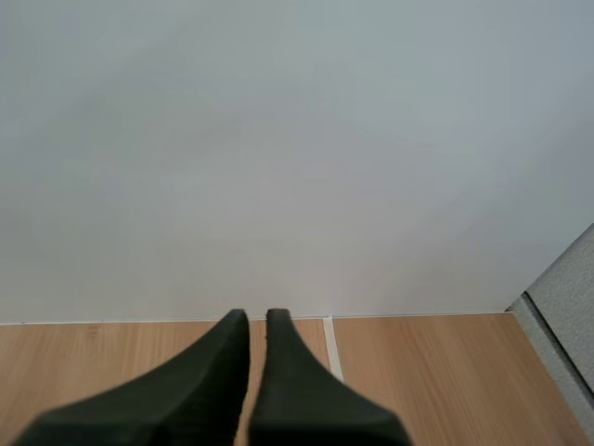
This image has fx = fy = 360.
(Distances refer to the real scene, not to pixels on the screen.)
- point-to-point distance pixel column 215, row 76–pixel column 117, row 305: 292mm
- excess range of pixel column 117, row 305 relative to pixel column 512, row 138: 109mm
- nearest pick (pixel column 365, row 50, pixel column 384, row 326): pixel column 365, row 50
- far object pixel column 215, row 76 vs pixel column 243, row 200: pixel column 243, row 200
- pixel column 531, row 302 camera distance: 483mm
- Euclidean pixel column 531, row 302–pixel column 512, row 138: 296mm
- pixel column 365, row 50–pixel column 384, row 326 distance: 347mm
